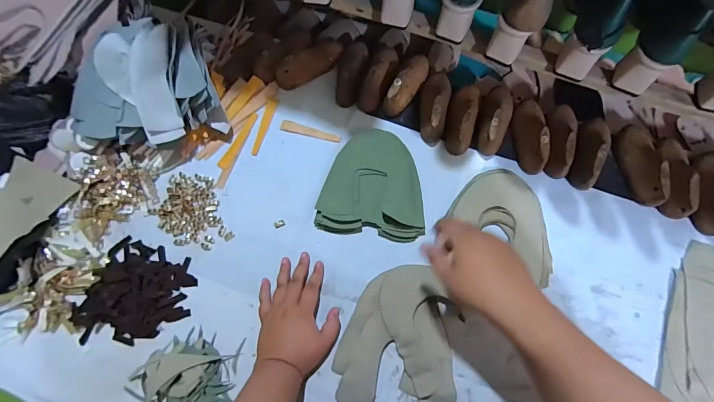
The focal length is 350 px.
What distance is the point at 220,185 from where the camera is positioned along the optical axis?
23.79 inches

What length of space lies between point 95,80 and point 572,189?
79.1 centimetres

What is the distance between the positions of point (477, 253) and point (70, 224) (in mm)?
639

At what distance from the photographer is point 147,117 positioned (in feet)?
1.804

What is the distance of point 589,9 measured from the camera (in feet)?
1.390

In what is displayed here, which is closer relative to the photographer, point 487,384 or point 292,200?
point 487,384

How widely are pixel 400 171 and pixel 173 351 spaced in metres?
0.425

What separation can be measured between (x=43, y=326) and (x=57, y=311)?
0.026 m

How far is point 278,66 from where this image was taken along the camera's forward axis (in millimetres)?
618

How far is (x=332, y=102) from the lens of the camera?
0.638 m

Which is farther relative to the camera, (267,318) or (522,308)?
(267,318)

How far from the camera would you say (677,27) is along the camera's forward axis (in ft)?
1.351

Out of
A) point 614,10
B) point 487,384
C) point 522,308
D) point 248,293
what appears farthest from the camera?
point 248,293

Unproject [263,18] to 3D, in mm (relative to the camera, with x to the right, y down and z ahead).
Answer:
(-207, -407, 773)

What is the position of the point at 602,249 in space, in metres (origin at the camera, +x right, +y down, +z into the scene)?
(0.386, 0.075, 0.530)

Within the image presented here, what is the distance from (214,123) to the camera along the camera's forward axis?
1.977 ft

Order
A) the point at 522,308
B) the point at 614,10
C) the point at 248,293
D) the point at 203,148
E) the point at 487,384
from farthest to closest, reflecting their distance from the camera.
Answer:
the point at 203,148 → the point at 248,293 → the point at 487,384 → the point at 614,10 → the point at 522,308

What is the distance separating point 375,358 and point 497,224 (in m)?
0.275

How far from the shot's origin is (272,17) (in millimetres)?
784

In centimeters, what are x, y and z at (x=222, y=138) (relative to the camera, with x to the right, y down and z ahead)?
(-24.1, -11.3, 63.0)

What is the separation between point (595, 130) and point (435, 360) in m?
0.447

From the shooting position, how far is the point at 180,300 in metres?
0.547

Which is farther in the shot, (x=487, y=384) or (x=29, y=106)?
(x=29, y=106)
